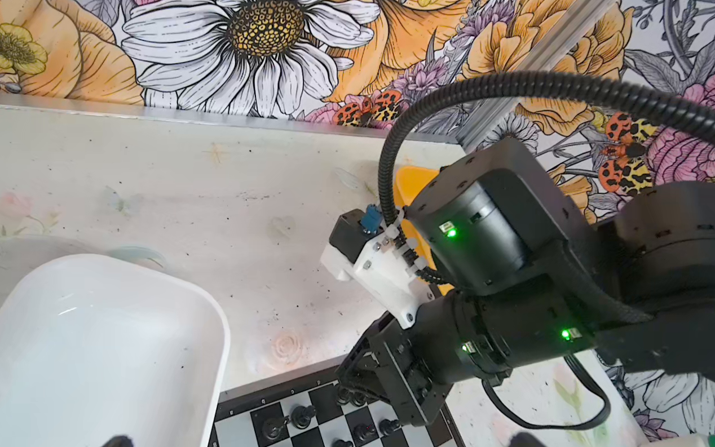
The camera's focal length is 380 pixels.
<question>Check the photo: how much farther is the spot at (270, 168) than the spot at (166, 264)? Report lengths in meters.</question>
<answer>About 0.162 meters</answer>
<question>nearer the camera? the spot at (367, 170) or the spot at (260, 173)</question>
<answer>The spot at (260, 173)</answer>
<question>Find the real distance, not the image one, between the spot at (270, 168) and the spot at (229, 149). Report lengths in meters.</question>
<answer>About 0.063 meters</answer>
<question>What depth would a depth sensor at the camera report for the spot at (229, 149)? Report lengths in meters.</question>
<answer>About 0.535 meters</answer>
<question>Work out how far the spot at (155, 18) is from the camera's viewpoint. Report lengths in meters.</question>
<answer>About 0.442 meters</answer>
